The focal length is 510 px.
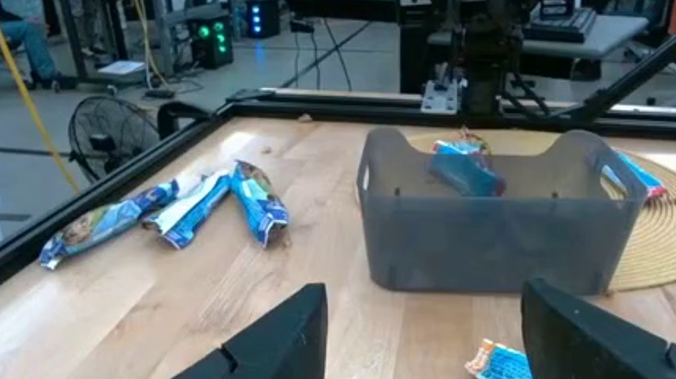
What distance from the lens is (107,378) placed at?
1.024ft

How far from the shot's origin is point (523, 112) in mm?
712

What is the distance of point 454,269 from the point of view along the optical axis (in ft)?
1.21

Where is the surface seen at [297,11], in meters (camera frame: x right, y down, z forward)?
(-0.101, -0.448, 1.310)

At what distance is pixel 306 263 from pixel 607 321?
0.35 m

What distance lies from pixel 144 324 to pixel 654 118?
71.0cm

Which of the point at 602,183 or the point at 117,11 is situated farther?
the point at 117,11

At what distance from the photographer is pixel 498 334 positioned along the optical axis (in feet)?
1.09

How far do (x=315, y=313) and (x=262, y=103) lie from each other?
0.73m

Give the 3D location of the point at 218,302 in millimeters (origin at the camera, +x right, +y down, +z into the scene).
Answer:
(-87, 83, 376)

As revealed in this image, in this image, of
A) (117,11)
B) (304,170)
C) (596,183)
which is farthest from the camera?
(117,11)

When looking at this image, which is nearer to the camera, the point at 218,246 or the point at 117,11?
the point at 218,246

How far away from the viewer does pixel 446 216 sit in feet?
1.13

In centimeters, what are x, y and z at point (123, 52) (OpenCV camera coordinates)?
(-169.8, -108.9, 420.6)

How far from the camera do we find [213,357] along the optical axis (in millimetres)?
73

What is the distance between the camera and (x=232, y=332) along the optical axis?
1.136ft

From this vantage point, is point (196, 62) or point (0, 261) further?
point (196, 62)

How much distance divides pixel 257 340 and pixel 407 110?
2.288 ft

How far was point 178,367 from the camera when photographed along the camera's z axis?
1.042ft

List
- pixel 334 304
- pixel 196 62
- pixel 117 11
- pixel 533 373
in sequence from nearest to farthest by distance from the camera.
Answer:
pixel 533 373, pixel 334 304, pixel 117 11, pixel 196 62

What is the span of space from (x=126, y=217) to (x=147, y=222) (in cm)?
1.8

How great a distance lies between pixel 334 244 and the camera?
0.44 m

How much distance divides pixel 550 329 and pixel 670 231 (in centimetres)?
44.2
